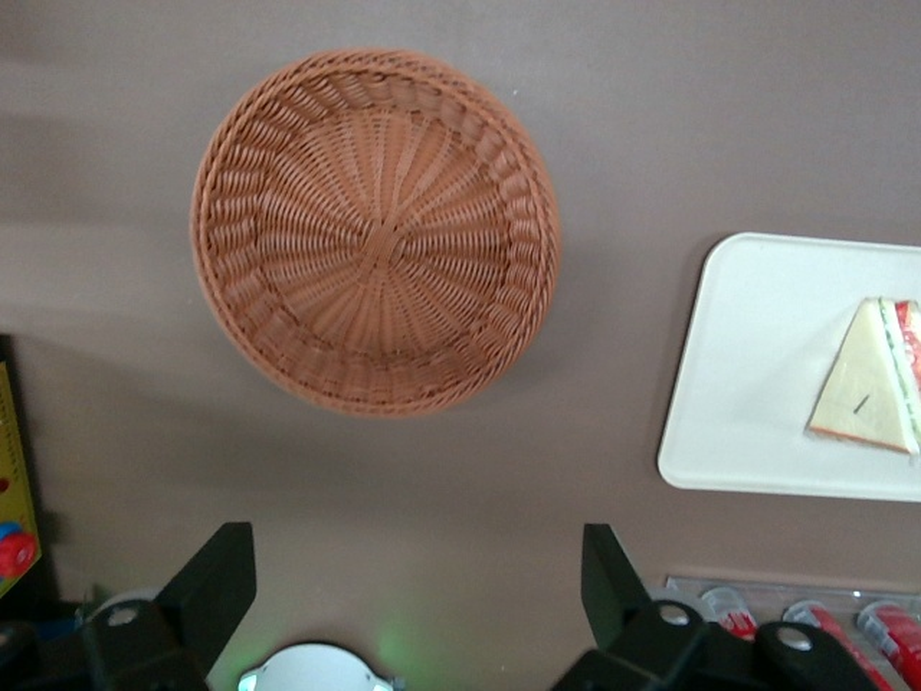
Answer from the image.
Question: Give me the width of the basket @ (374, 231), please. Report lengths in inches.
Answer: 11.4 inches

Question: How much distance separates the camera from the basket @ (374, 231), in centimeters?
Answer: 47.9 centimeters

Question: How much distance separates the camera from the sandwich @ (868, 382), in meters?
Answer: 0.499 meters

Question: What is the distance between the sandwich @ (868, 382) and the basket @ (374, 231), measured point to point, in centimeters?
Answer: 46.0 centimeters

